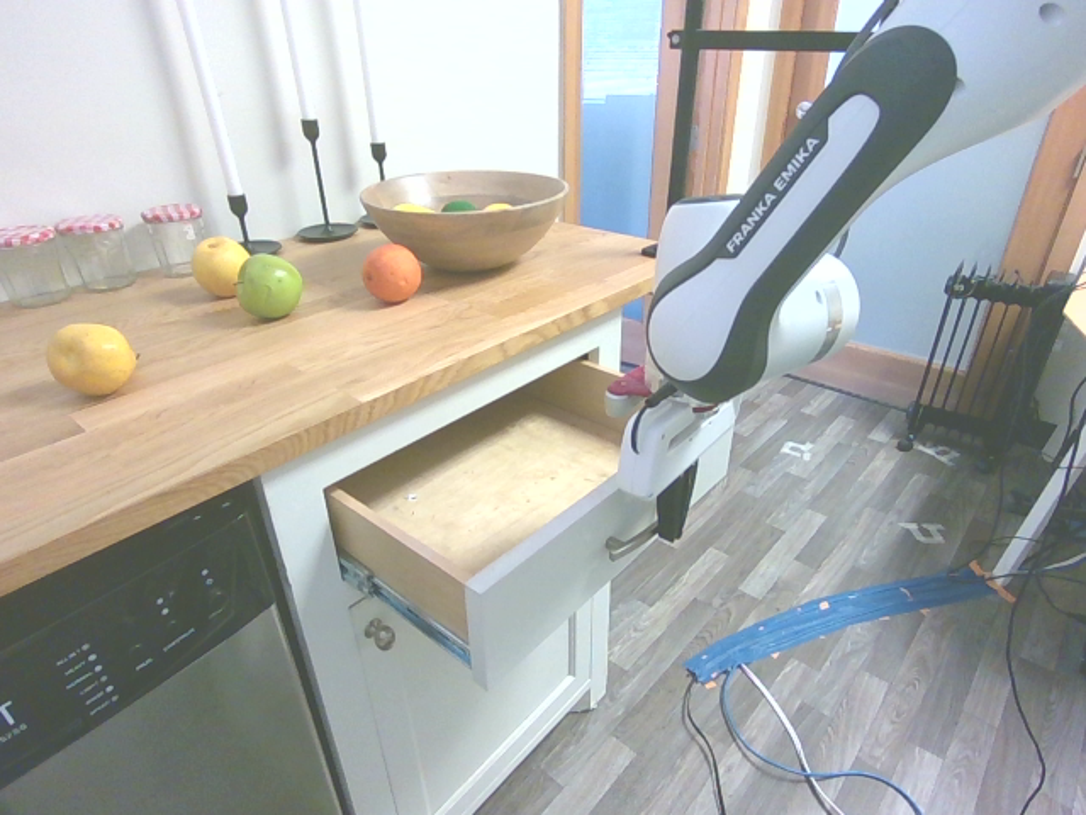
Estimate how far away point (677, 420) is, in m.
0.600
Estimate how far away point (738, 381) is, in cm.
45.8
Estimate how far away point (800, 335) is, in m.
0.473
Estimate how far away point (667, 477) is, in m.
0.618
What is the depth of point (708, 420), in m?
0.661
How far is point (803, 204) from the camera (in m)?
0.400
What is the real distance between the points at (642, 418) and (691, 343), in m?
0.128
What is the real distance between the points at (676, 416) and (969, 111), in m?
0.312
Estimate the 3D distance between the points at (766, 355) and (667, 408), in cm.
16.1
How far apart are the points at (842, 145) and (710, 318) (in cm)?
12.7
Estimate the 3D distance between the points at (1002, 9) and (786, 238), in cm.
14.8
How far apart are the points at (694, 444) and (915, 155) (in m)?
0.334
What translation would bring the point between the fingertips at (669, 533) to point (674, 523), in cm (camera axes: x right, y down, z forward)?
0.1, -1.5, -2.3
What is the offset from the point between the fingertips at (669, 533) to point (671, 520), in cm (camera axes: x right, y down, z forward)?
-0.3, -1.8, -2.3
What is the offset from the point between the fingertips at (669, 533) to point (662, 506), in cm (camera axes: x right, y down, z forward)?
-1.2, -3.3, -2.4
